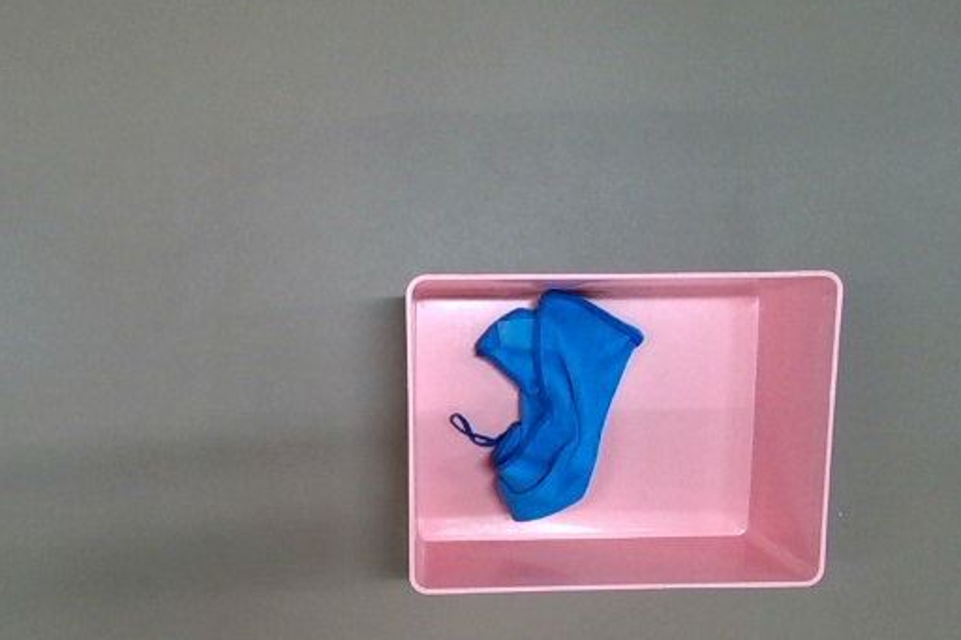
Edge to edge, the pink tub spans 33.1cm.
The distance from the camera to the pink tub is 64.7cm.
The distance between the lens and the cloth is 60.1cm.
